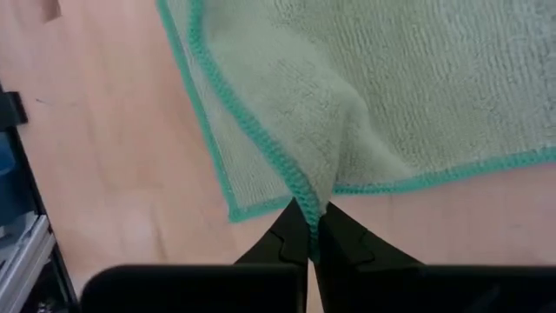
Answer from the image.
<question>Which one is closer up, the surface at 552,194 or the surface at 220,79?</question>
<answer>The surface at 552,194.</answer>
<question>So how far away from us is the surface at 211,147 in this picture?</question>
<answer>About 17 centimeters.</answer>
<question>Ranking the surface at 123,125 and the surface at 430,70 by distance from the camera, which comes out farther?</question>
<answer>The surface at 123,125.</answer>
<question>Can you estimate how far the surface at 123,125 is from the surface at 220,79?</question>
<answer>About 8 centimeters.</answer>
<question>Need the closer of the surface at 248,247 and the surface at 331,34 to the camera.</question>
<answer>The surface at 331,34.</answer>
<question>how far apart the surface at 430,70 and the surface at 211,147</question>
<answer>About 12 centimeters.</answer>
